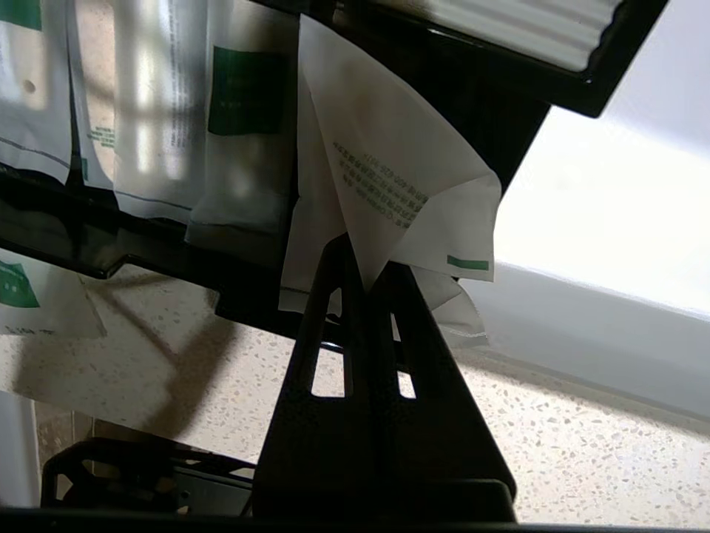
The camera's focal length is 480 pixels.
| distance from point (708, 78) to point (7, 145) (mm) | 331 |
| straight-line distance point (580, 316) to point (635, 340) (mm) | 33 |
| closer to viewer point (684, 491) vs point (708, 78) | point (708, 78) |
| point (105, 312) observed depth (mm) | 259 |
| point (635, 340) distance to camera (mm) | 293 |
